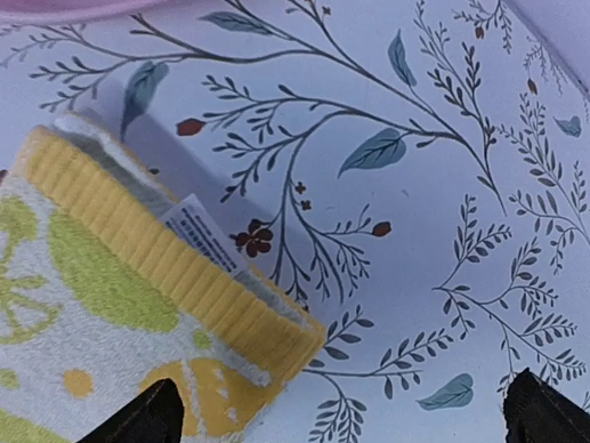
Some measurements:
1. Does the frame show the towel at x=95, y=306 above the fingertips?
yes
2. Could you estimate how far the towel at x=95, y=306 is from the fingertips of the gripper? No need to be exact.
3 in
